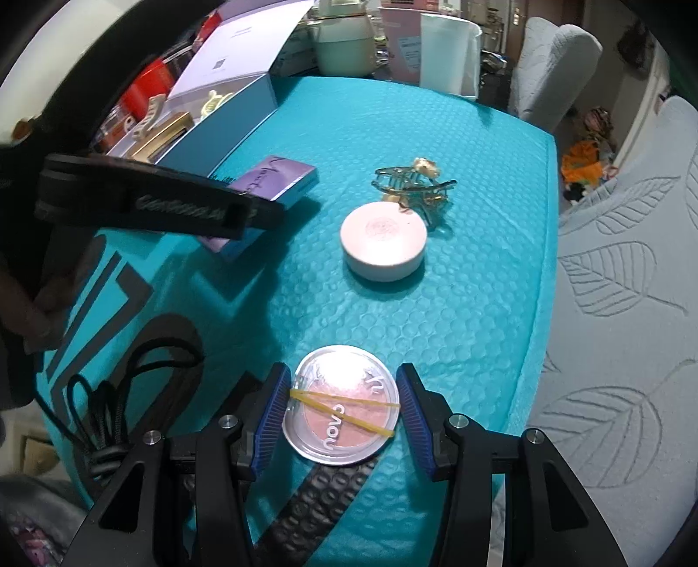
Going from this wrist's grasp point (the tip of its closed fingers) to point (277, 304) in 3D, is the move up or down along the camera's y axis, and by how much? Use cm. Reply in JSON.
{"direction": "up", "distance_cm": 3.2}

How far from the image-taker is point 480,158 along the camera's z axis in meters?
0.192

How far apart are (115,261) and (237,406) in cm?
21.3

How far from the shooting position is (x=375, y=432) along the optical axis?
103 mm

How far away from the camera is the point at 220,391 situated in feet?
0.450

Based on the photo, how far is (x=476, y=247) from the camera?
157 mm

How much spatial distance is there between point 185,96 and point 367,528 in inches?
20.90

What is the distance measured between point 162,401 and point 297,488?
102 millimetres

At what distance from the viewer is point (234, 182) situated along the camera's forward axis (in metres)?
0.170

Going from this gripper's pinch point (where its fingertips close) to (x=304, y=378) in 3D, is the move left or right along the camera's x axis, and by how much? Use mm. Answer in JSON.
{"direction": "left", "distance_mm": 19}

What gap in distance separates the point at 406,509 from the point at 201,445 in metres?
0.100

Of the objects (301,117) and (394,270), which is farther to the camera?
(301,117)

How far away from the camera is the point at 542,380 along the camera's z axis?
17.1 cm

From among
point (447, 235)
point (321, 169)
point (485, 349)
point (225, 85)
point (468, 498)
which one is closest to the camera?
point (468, 498)

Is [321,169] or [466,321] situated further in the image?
[321,169]

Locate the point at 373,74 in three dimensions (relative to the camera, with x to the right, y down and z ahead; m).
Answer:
(0.048, -0.359, 0.320)

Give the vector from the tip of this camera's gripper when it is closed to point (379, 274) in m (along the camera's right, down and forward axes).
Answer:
(0.018, -0.049, 0.017)

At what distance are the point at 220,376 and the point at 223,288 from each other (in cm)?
6.0

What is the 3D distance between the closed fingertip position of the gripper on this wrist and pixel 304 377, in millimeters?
22

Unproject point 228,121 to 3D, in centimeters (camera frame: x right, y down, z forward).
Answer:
(-12.1, -18.7, 22.0)

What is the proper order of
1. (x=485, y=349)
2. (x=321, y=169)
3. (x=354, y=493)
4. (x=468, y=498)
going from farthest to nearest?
(x=321, y=169) > (x=485, y=349) > (x=354, y=493) > (x=468, y=498)

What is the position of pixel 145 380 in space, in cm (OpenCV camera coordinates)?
(-13.7, 5.8, 14.2)

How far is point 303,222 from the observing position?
0.183 meters

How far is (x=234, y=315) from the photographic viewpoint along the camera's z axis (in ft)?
0.518

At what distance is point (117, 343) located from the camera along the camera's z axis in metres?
0.159

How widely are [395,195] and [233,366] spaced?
14.3 cm

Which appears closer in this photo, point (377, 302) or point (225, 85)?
point (377, 302)
